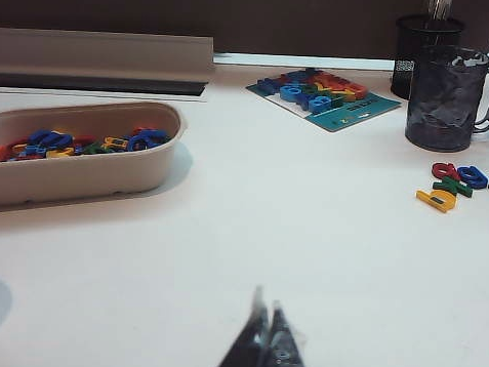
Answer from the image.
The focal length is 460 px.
**Question:** The mug seen at (450, 74) — how far ahead of the fingertips along the approach axis, in centimeters? Leave out the unit.
**Answer:** 37.0

**Question:** In which direction and by how much should the end effector translate sideways to align with the mug seen at (450, 74), in centimeters? Leave out the unit. Positive means right.
**Answer:** 14.0

